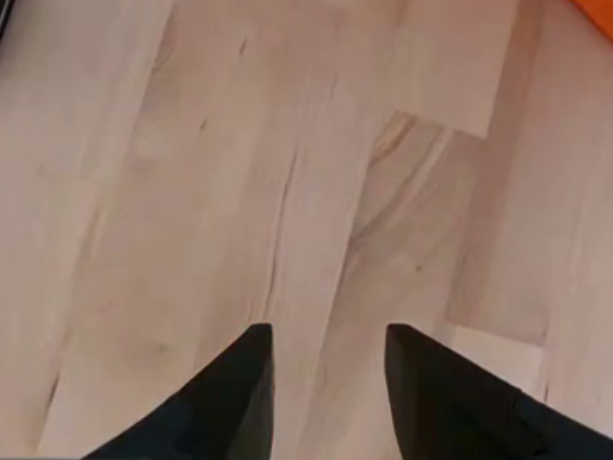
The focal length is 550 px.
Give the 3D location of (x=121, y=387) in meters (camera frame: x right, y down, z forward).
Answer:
(-0.068, 0.058, 0.196)

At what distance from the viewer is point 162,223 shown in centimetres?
20.4

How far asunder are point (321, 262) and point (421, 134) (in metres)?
0.07

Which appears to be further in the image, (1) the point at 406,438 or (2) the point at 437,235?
(2) the point at 437,235

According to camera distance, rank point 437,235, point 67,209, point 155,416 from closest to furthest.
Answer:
point 155,416 → point 67,209 → point 437,235

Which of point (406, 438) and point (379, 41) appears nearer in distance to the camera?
point (406, 438)

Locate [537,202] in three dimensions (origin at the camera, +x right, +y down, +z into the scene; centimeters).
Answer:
(9.6, -1.1, 23.2)

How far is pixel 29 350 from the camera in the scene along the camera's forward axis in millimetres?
191

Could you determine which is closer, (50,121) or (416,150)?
(50,121)

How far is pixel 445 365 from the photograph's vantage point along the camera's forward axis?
0.08 m

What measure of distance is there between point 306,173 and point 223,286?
0.05 meters

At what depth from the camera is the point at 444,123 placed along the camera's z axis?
0.750ft

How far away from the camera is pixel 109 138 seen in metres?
0.20

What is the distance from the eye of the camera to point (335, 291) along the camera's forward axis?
21.3 centimetres

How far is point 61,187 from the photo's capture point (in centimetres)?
19.8

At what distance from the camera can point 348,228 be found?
217 millimetres

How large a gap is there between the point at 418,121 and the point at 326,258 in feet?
0.22

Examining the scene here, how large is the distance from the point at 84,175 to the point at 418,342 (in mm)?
152

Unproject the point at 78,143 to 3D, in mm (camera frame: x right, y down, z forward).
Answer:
(-84, -32, 201)

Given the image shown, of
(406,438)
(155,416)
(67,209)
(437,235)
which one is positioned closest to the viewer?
(155,416)

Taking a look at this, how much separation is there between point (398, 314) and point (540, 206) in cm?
7.7

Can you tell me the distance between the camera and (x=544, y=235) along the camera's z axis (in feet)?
0.76
